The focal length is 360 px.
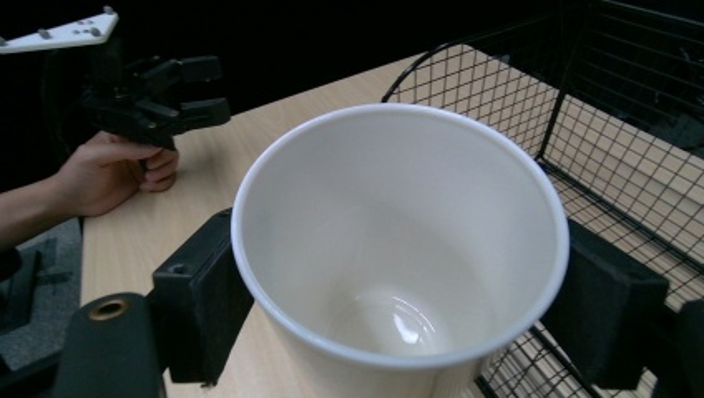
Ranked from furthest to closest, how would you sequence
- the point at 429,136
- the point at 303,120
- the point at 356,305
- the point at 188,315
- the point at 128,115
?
1. the point at 303,120
2. the point at 128,115
3. the point at 356,305
4. the point at 429,136
5. the point at 188,315

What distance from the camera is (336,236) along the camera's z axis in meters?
0.11

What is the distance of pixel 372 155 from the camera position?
0.09 metres

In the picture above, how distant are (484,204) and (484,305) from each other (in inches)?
1.10

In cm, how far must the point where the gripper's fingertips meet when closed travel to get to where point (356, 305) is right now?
3.7

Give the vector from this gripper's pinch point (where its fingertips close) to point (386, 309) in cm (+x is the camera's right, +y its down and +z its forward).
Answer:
(0.4, 3.3, 1.7)

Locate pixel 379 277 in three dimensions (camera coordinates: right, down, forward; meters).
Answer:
(0.010, 0.028, 0.129)

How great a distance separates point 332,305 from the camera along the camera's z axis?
0.404 ft

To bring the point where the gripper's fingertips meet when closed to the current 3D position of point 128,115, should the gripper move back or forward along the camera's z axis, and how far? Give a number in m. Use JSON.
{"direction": "forward", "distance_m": 0.201}

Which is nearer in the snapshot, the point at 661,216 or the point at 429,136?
the point at 429,136

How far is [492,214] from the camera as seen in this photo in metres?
0.09

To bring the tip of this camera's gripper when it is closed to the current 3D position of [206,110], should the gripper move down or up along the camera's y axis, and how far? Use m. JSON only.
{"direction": "up", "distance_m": 0.087}

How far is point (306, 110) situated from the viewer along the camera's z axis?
0.51m

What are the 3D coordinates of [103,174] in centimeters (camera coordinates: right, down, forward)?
(-24.5, -2.4, 35.5)

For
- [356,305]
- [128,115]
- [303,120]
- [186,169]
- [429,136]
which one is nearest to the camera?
[429,136]

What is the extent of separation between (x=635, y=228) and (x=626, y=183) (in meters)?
0.05

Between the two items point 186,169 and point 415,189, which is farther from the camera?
point 186,169

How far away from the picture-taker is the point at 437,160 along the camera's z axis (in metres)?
0.09

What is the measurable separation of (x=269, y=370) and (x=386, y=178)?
0.22m

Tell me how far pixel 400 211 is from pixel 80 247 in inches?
59.94

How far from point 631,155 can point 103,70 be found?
533mm

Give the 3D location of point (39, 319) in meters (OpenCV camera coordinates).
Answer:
(-0.946, 0.366, 1.085)

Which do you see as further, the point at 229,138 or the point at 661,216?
the point at 229,138

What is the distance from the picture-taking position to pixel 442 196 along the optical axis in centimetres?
9.7

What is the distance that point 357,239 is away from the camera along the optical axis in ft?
0.38

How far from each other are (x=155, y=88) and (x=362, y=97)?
0.27 metres

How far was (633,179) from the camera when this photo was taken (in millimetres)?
358
